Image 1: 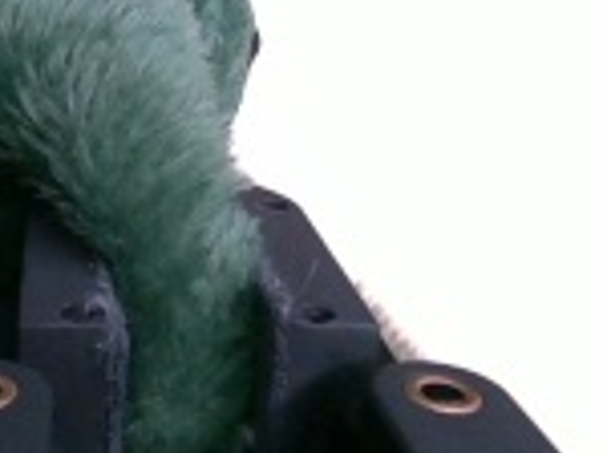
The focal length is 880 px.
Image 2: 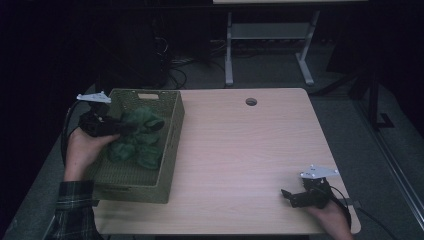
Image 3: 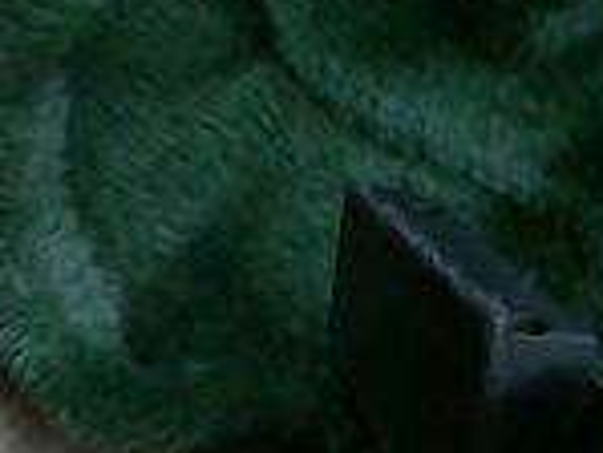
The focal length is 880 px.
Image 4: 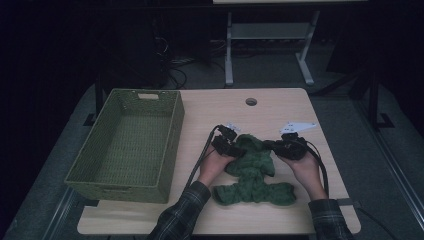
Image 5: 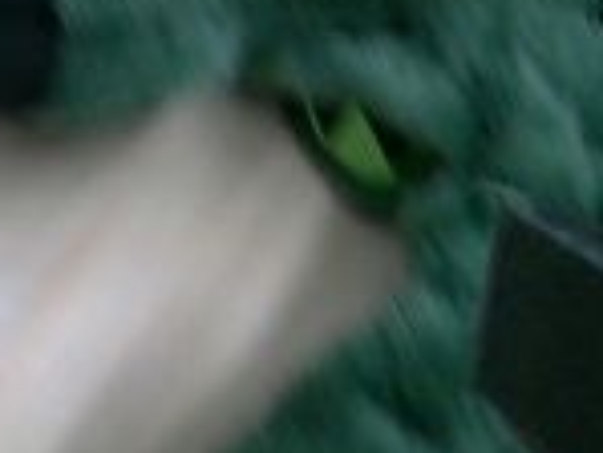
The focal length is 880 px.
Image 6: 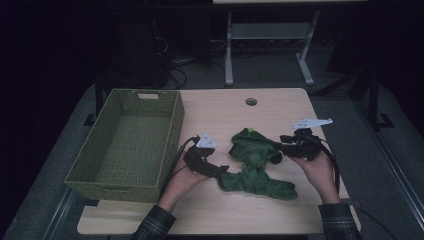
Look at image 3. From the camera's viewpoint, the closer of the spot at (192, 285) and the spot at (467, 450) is the spot at (467, 450).
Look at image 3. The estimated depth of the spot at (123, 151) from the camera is 3.9 inches.
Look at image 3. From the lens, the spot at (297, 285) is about 4.3 inches away.
